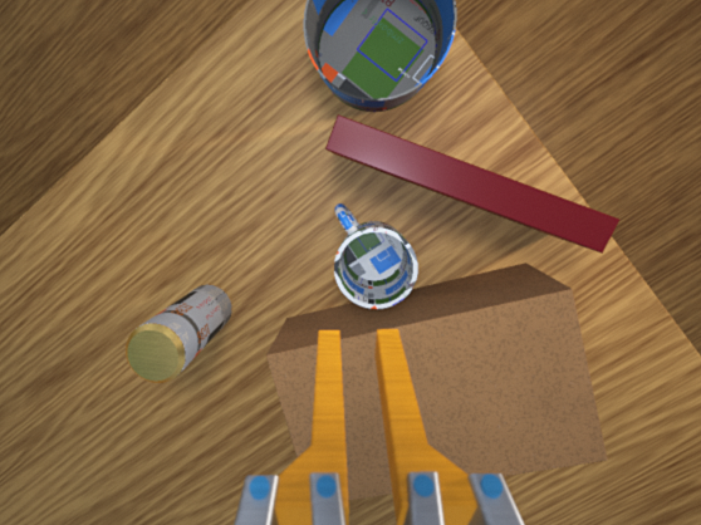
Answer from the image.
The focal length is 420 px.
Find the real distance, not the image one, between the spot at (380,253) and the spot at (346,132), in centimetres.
About 15 centimeters.

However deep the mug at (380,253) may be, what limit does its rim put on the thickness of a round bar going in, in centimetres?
About 6 centimeters.

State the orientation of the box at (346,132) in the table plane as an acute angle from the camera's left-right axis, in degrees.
About 21°.

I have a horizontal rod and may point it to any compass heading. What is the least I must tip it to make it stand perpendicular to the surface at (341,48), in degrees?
About 90°.

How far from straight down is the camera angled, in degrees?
About 12°.

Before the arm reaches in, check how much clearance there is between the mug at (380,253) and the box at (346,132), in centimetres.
About 4 centimeters.

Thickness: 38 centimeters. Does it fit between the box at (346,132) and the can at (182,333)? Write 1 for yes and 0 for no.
0

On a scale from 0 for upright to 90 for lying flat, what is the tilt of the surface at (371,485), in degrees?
About 90°.

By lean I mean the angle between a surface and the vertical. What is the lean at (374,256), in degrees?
About 90°.

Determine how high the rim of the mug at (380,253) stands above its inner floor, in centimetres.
About 7 centimeters.

